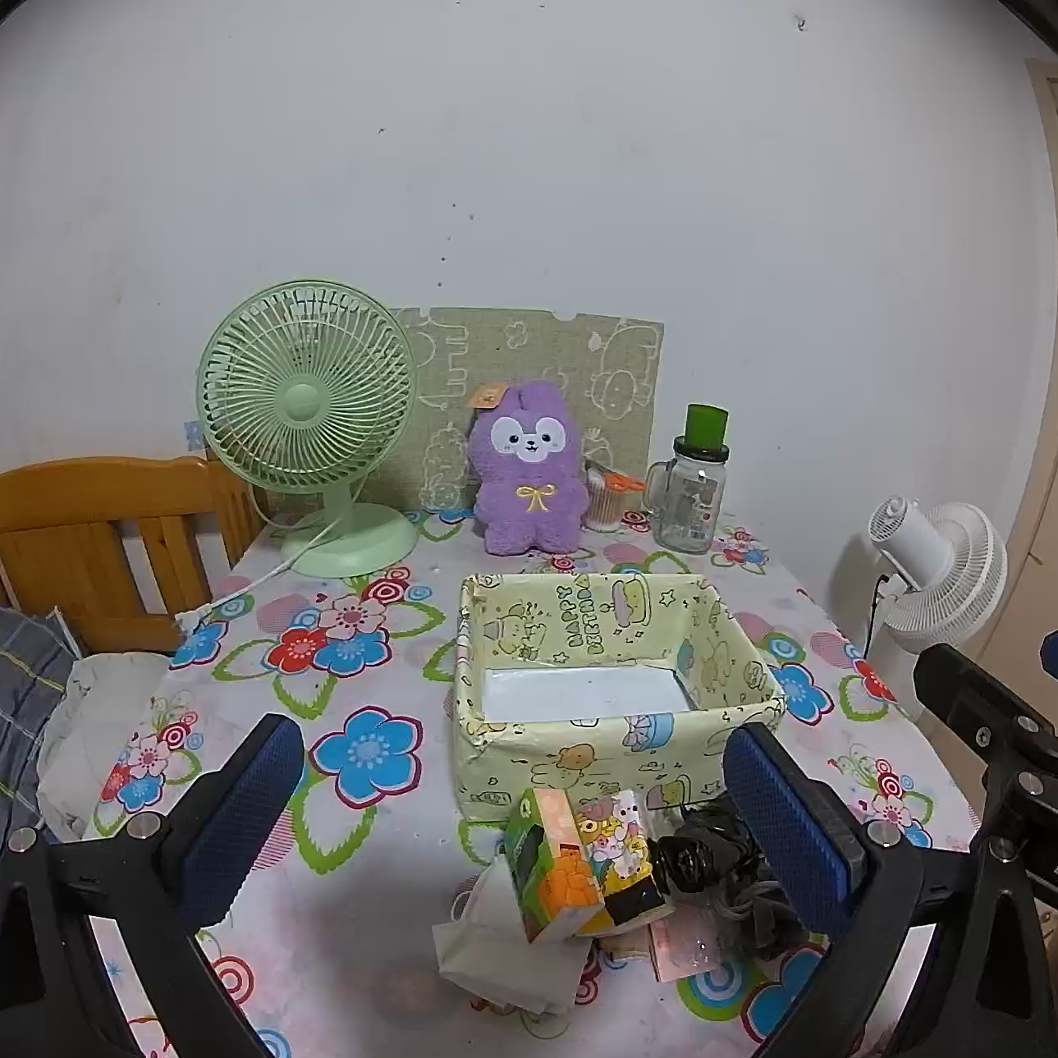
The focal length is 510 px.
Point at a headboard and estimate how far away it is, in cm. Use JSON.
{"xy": [79, 494], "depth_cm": 58.9}
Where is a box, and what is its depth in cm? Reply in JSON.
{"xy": [516, 620], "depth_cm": 38.6}
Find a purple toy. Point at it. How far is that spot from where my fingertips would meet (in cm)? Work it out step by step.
Where the fingertips would meet: at (510, 705), depth ≈ 13.1 cm
Purple toy: at (530, 501), depth ≈ 57.9 cm
Forward = object depth - fingertip depth = 57.9 - 13.1 = 44.8 cm
Right of the fingertips ≈ 2.3 cm
Down from the fingertips ≈ -11.8 cm
Distance = sqrt(forward^2 + right^2 + down^2) = sqrt(44.8^2 + 2.3^2 + (-11.8)^2) = 46.4 cm
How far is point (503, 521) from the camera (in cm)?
58.5
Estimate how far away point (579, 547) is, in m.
0.621
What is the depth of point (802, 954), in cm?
19.9
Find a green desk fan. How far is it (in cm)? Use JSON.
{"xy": [307, 376], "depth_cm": 39.4}
